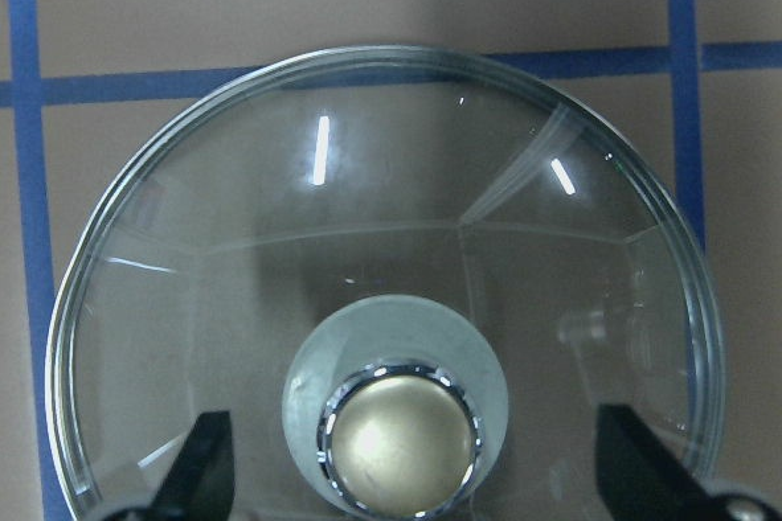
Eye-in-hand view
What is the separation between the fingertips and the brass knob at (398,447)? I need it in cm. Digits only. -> 0.6
